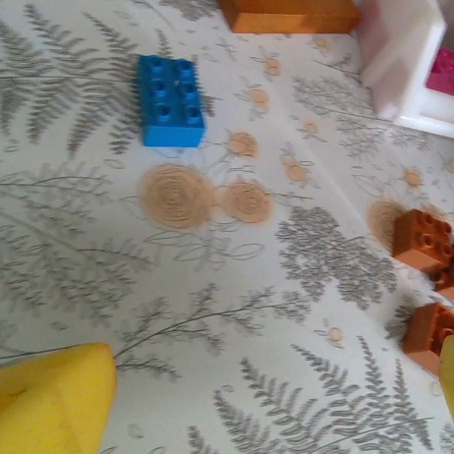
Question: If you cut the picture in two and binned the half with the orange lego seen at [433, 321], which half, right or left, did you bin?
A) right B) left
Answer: A

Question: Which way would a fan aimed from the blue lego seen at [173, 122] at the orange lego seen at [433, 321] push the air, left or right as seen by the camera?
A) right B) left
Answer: A

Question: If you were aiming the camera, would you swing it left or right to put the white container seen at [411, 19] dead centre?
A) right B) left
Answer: A

